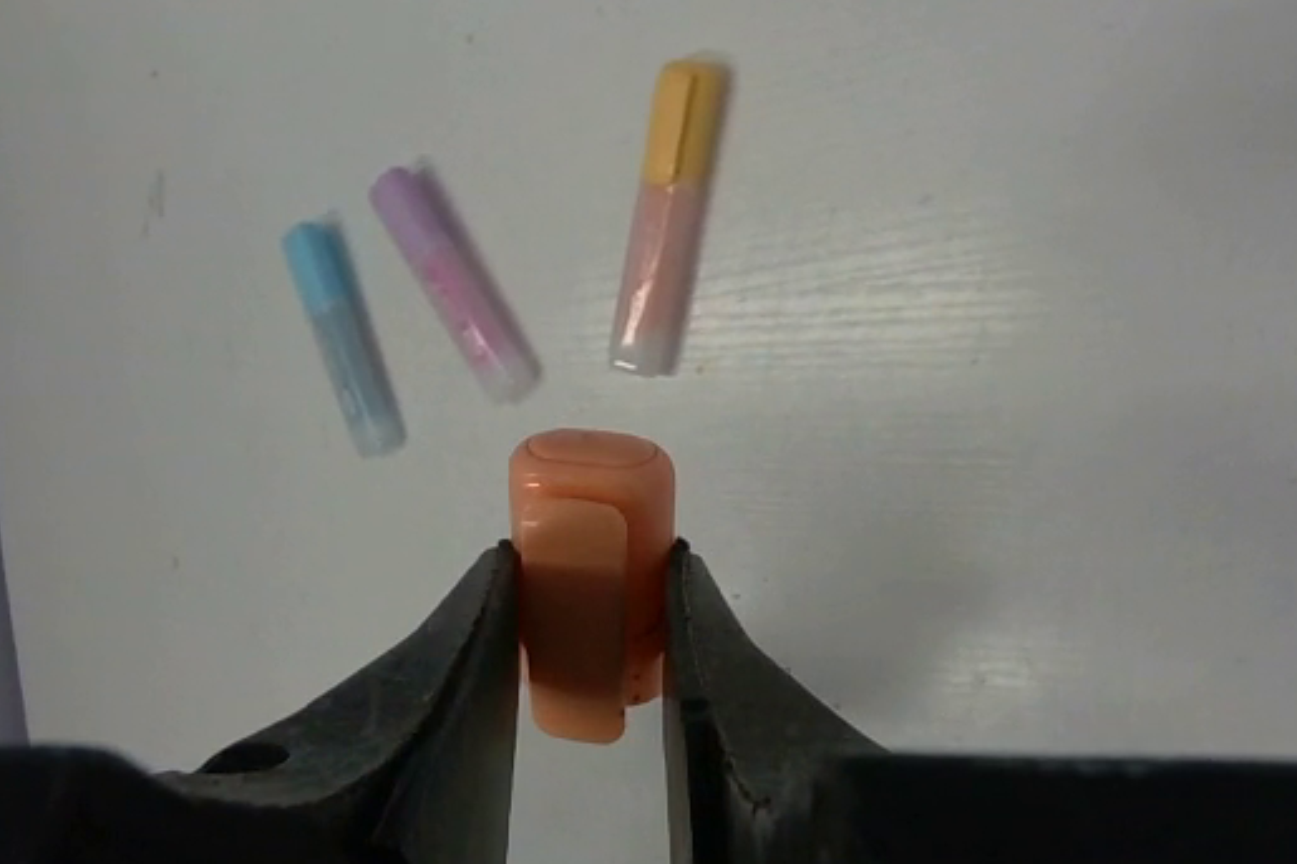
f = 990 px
Input: Looking at this photo, what's the depth of the orange pen cap @ (590, 570)?
[a] 13.5 cm [b] 21.8 cm [c] 35.3 cm [d] 57.1 cm
Output: [a]
Input: How much jaw opening does the yellow cap @ (681, 122) require?
[a] 4.9 cm [b] 2.5 cm
Output: [b]
